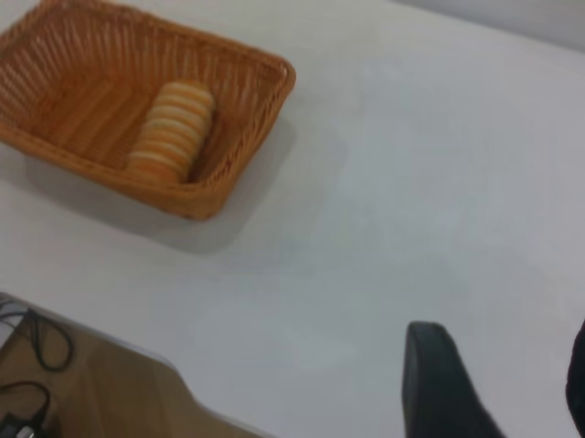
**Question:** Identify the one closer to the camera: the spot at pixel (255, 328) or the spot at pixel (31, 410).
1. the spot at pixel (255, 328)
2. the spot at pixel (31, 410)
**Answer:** 1.

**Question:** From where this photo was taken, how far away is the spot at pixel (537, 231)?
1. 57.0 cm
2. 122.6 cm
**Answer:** 1.

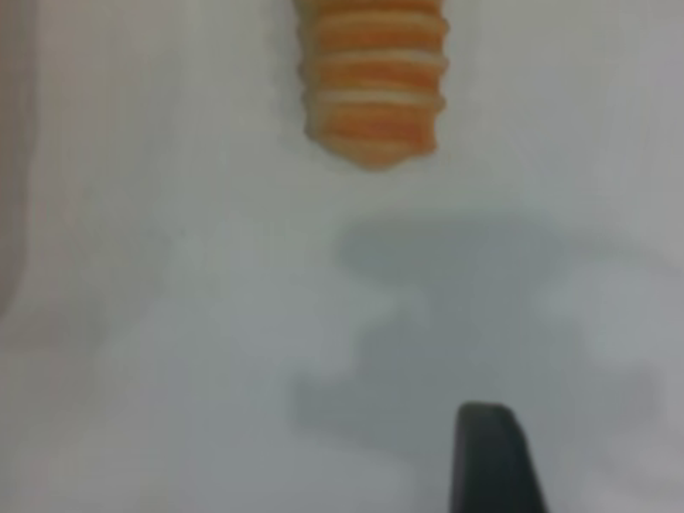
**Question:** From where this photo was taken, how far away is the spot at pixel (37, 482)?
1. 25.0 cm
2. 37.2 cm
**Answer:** 2.

